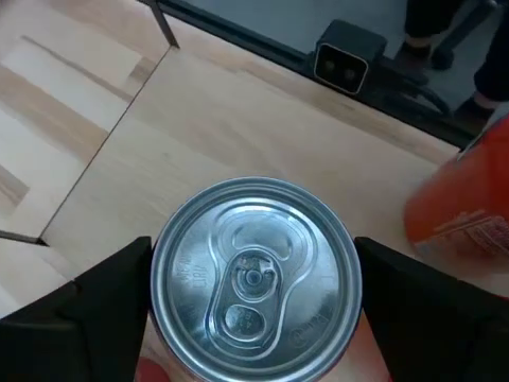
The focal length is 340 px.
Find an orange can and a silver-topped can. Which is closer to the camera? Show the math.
Orange can: at (481, 211), depth ≈ 13.6 cm
Silver-topped can: at (256, 268), depth ≈ 9.2 cm
Compare the depths: 9.2 < 13.6
Closer: silver-topped can
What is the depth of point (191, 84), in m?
0.303
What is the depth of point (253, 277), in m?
0.091
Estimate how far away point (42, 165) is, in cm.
36.2
